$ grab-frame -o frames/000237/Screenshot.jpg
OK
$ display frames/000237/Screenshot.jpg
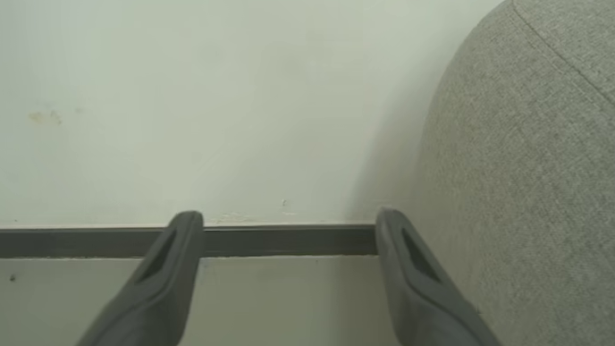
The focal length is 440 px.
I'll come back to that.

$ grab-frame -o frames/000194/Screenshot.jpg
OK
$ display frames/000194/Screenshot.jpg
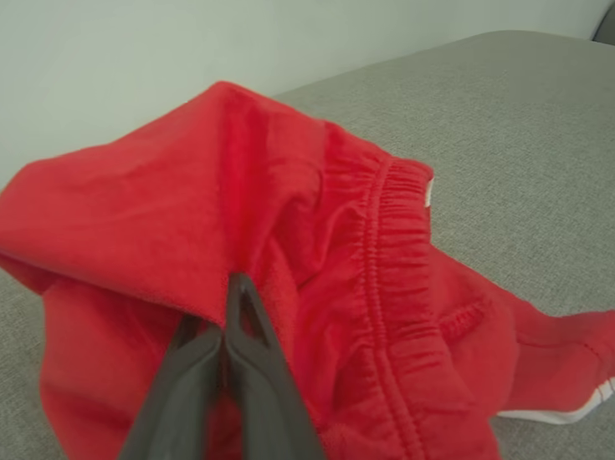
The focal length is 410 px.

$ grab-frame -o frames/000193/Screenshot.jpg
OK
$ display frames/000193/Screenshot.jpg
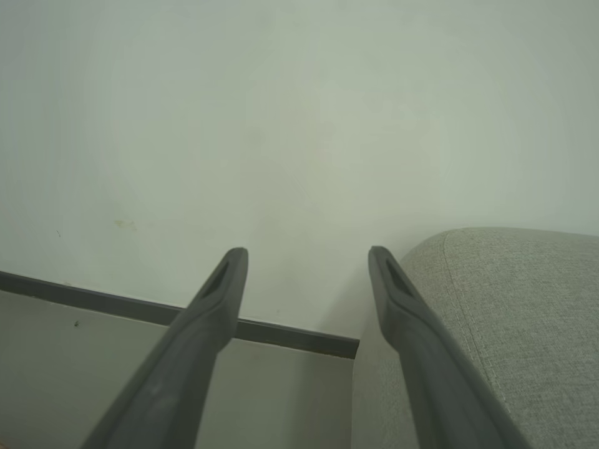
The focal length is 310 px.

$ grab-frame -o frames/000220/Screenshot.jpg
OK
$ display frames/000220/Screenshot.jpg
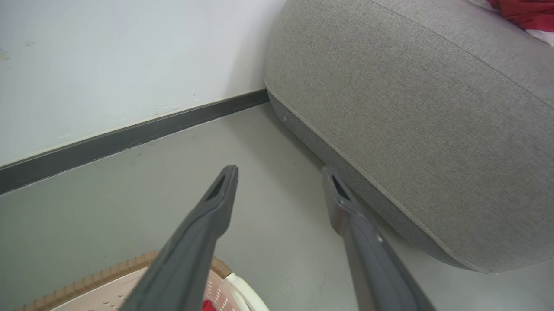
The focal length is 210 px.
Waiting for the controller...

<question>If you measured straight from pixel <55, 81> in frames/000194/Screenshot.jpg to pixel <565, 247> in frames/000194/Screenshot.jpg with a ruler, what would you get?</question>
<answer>14.1 in</answer>
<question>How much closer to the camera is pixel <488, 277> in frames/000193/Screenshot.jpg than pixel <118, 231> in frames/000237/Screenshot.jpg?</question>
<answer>13.0 in</answer>
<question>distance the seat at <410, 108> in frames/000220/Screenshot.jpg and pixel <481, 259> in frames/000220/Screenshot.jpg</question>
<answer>9.3 in</answer>
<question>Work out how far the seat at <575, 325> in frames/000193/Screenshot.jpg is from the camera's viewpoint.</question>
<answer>6.3 in</answer>
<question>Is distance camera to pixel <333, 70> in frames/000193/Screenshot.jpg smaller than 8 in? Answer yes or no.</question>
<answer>no</answer>
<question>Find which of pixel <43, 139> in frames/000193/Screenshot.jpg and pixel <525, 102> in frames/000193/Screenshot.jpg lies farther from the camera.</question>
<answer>pixel <43, 139> in frames/000193/Screenshot.jpg</answer>
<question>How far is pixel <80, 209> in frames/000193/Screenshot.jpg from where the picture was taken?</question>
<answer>18.7 in</answer>
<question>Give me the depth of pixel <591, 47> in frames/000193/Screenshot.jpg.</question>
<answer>9.9 in</answer>
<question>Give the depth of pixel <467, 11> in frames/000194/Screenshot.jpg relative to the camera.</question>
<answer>24.7 in</answer>
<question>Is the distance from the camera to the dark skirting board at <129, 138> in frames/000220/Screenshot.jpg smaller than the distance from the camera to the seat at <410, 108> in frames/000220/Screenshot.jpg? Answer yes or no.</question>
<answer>no</answer>
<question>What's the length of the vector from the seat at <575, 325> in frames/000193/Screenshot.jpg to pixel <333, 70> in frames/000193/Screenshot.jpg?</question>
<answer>11.5 in</answer>
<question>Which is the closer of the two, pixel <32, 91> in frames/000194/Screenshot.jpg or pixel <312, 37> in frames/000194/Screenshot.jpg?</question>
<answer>pixel <32, 91> in frames/000194/Screenshot.jpg</answer>
